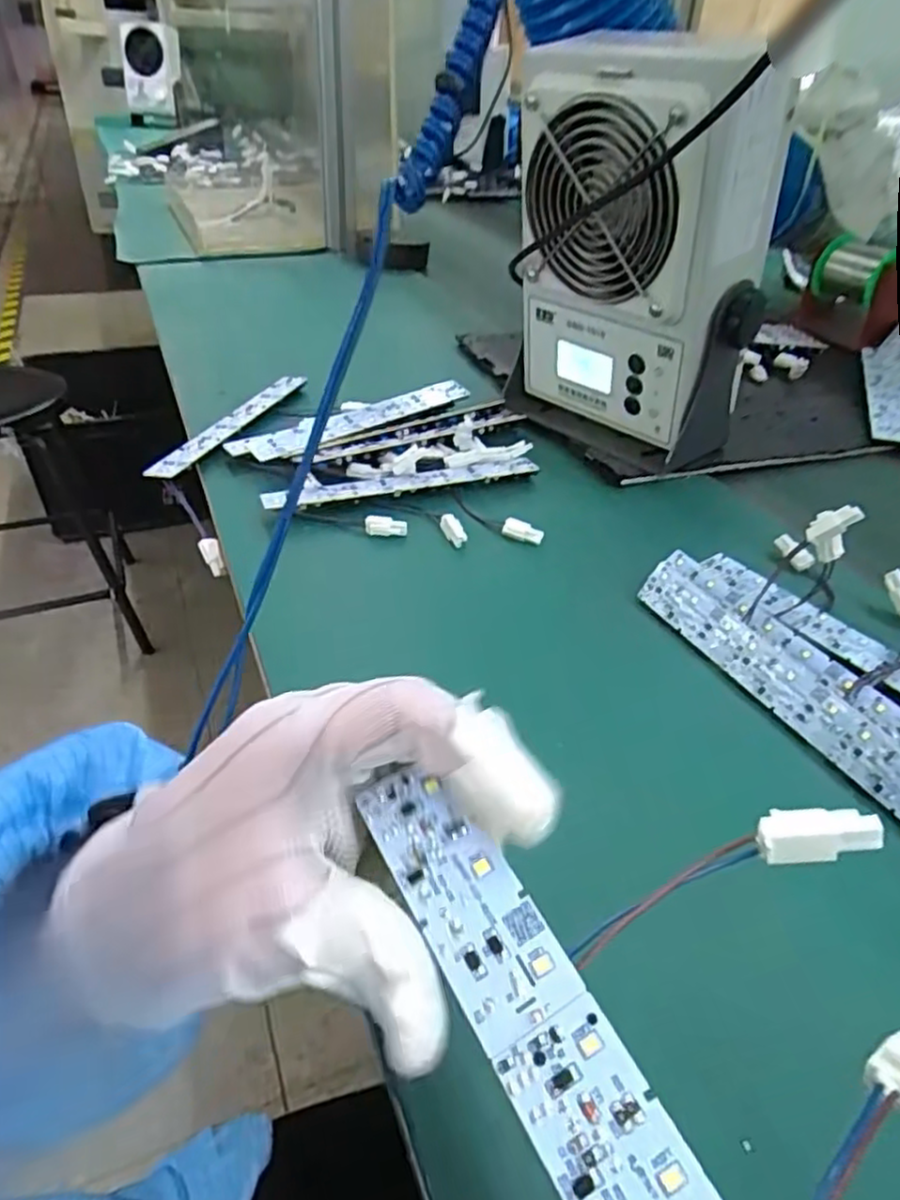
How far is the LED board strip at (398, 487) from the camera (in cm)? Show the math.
Endpoints: (261, 504), (538, 467)
Real span ≈ 19.5 cm
Span in pixels = √((538 - 261)² + (504 - 467)²) = 279 px
Focal length ≈ 720 px
Depth = focal length × real span / span in pixels = 720 × 19.5 / 279 = 50.3 cm
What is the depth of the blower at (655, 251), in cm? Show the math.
Endpoints: (666, 32), (616, 439)
Real span ≈ 29.1 cm
Span in pixels = √((666 - 616)² + (439 - 32)²) = 410 px
Depth = focal length × real span / span in pixels = 720 × 29.1 / 410 = 51.1 cm
